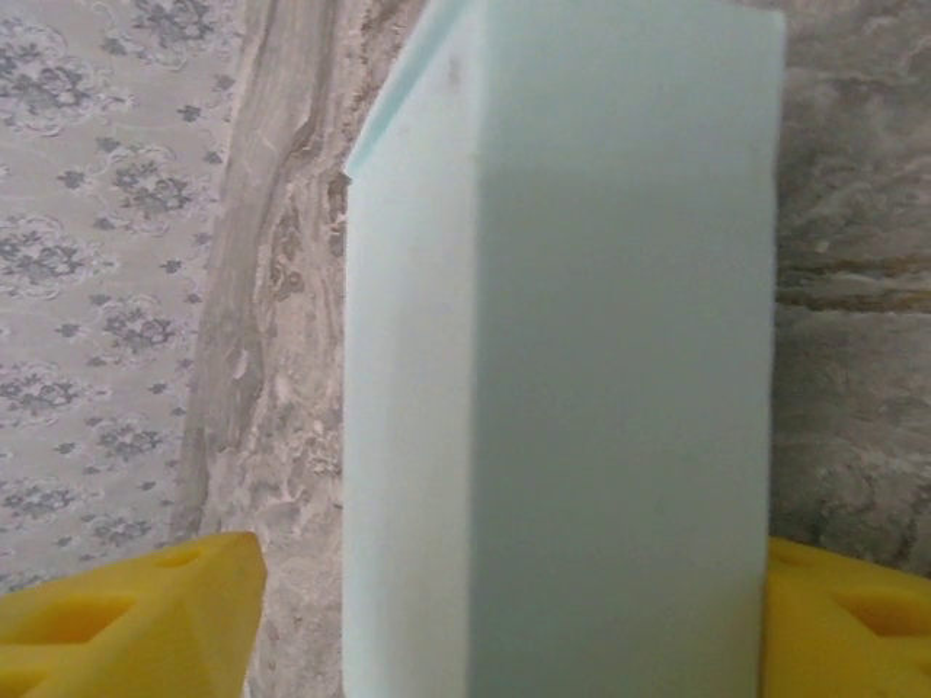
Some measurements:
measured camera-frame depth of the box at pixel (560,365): 6cm
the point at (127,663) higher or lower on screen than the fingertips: lower
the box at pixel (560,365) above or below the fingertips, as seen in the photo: above
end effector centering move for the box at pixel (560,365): 1cm right; 4cm up
